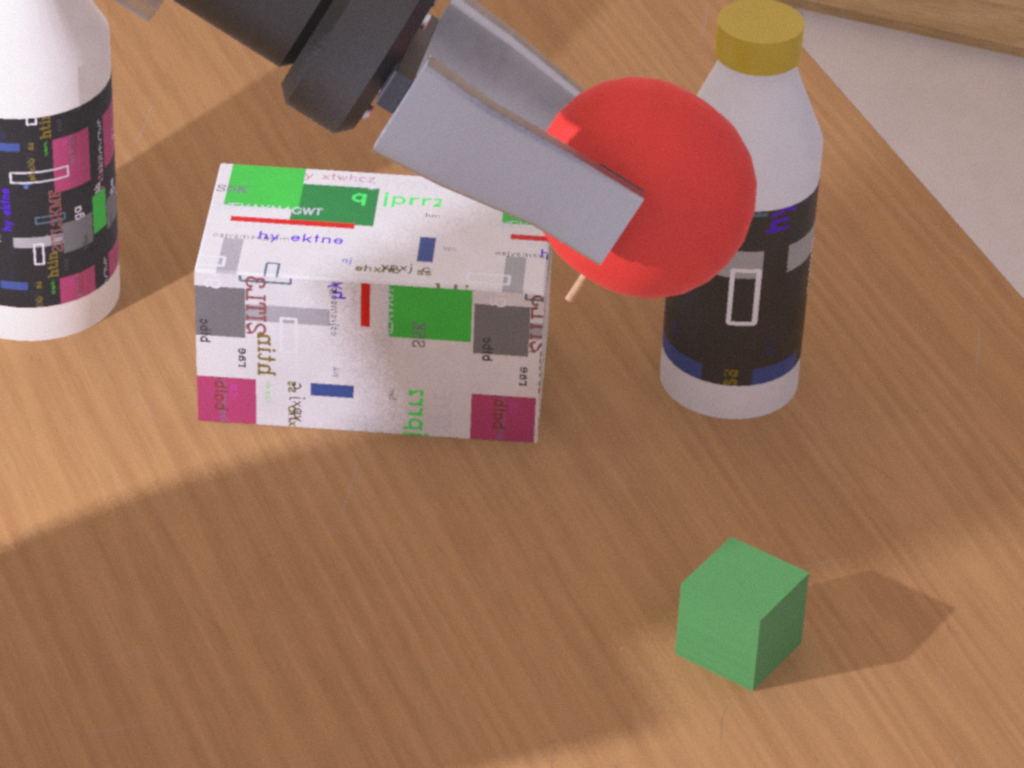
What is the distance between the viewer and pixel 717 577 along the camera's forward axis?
3.706 feet

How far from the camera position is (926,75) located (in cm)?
307.9

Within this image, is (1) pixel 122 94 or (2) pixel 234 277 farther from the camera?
(1) pixel 122 94

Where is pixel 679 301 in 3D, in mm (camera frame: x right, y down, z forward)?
(60, -30, 1233)

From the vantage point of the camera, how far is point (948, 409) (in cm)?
125.9

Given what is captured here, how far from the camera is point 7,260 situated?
4.109 feet

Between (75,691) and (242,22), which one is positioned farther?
(75,691)

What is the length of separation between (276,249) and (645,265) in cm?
26.4

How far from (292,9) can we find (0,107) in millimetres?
273

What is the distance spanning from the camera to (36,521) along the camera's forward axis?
118.9 cm

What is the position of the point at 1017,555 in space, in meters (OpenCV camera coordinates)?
(0.176, 0.060, 1.193)

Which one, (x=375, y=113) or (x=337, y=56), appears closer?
(x=337, y=56)

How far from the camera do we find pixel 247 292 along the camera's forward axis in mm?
1202

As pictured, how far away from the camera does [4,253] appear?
4.103 feet

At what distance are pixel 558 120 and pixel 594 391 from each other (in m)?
0.284

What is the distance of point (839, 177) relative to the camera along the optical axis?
1382 mm

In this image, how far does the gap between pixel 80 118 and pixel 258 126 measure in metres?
0.178

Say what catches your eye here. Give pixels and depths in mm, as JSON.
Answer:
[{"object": "cube", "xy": [741, 613], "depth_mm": 1116}]
